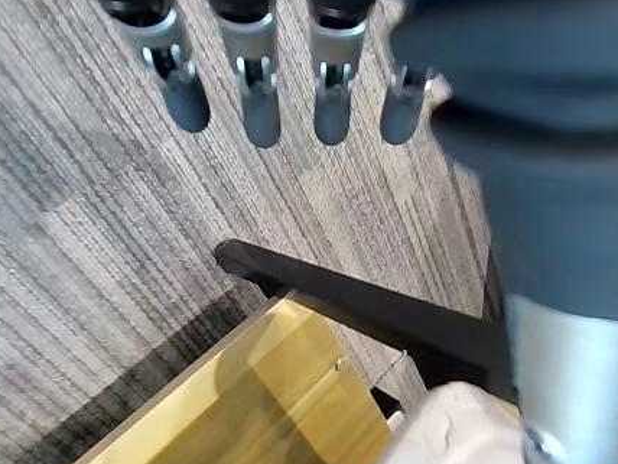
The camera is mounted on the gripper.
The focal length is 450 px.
[request] how far is it pixel x=116, y=84 to pixel x=380, y=54
Measure in inches. Return JSON.
[reply] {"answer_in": 11.8}
[request] how far is it pixel x=617, y=435 to pixel x=558, y=356
Measure in inches. Return JSON.
[reply] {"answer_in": 0.9}
[request] how far is it pixel x=111, y=367 to pixel x=175, y=227
Measure in inches. Return JSON.
[reply] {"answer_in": 5.5}
[request] Seen from the camera, which is farther off, pixel x=81, y=2 or pixel x=617, y=435? Return JSON.
[reply] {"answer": "pixel x=81, y=2"}
